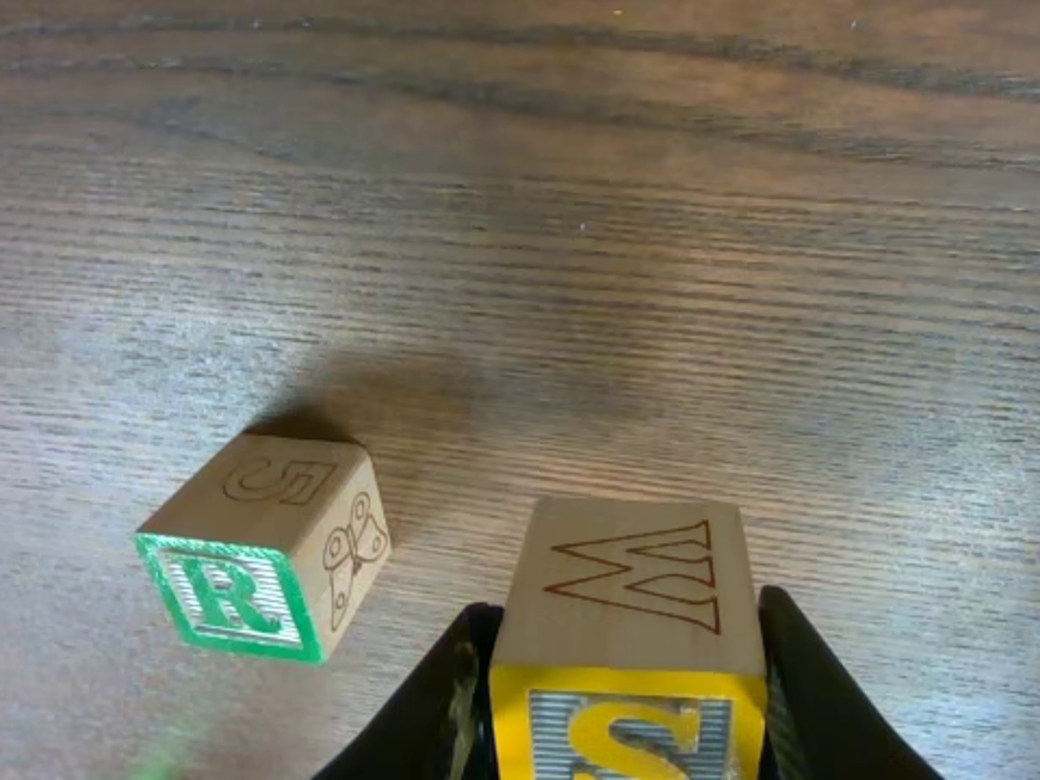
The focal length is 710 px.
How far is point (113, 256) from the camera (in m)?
0.128
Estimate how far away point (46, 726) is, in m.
0.229
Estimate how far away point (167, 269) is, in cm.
12.7
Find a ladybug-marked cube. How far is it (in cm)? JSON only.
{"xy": [265, 544], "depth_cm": 11.8}
